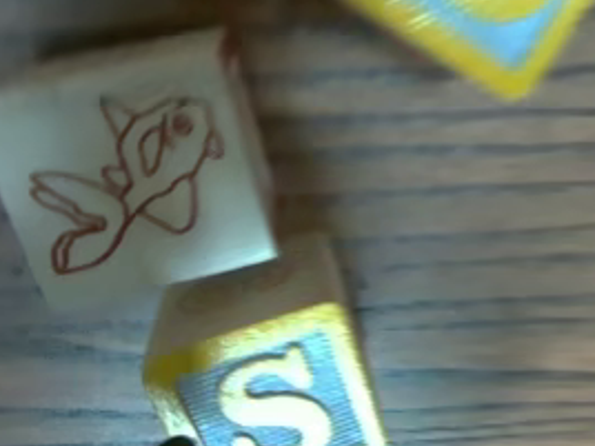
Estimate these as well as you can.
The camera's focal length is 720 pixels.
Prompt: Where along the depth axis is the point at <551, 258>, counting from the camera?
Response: Approximately 5.4 in.

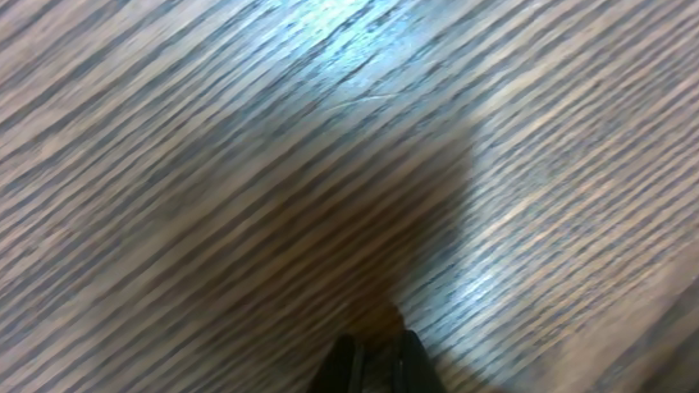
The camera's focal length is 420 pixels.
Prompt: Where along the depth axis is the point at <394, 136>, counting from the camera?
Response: Approximately 3.5 in.

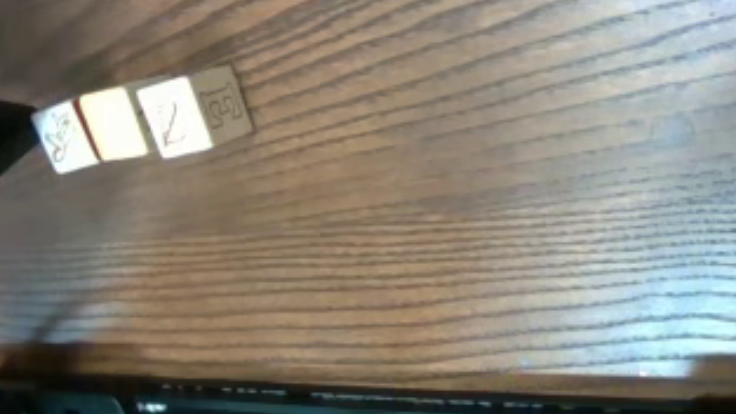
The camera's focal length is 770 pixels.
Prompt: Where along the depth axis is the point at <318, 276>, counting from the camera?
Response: Approximately 14.6 in.

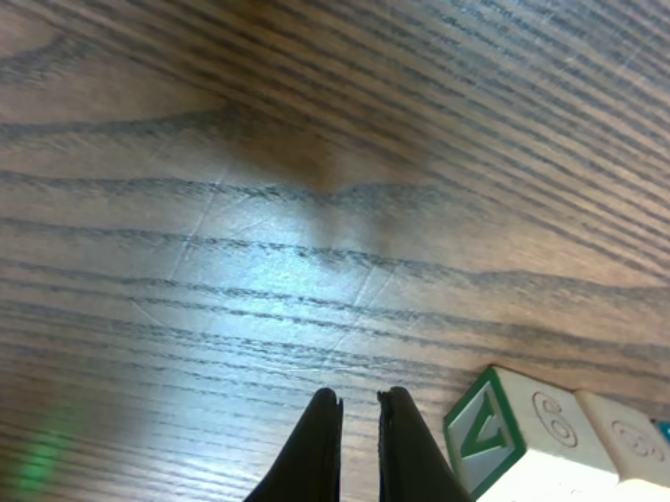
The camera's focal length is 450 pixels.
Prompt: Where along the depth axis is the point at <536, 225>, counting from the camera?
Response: Approximately 4.2 in.

